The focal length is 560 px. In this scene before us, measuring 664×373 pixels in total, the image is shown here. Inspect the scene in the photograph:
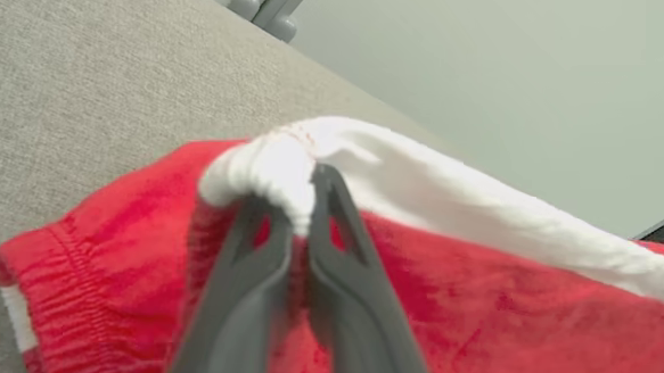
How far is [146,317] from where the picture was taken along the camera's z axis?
0.16 m

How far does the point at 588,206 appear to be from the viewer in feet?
4.05

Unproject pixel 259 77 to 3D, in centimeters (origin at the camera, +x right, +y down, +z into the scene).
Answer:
(-4.6, -7.0, 34.9)

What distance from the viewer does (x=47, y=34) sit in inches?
9.33

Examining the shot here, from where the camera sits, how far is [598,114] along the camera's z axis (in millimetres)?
1052

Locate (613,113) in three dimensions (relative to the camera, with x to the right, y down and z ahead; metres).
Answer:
(0.514, -0.137, 1.055)

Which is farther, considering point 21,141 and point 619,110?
point 619,110

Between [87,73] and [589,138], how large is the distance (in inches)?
41.03

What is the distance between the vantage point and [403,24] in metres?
0.86

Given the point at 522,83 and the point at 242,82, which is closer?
the point at 242,82

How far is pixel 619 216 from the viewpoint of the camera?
1272mm

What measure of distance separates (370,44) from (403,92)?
116 millimetres

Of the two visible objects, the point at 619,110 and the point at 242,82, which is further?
the point at 619,110

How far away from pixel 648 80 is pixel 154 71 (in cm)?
98.3

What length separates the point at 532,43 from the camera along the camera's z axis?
3.023 feet

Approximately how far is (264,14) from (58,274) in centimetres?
71.6

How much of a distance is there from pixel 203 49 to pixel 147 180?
0.494ft

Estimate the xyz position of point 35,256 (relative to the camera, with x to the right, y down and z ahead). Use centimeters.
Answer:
(-8.7, 2.1, 15.8)

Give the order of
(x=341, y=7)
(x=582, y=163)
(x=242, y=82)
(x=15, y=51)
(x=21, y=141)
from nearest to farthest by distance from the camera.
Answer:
(x=21, y=141), (x=15, y=51), (x=242, y=82), (x=341, y=7), (x=582, y=163)

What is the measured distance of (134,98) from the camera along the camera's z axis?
25.1 cm

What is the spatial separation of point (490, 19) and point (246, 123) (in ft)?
2.25

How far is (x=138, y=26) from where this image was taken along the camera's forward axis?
292 mm

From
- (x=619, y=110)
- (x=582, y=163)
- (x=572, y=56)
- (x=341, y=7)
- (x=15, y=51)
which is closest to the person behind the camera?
(x=15, y=51)
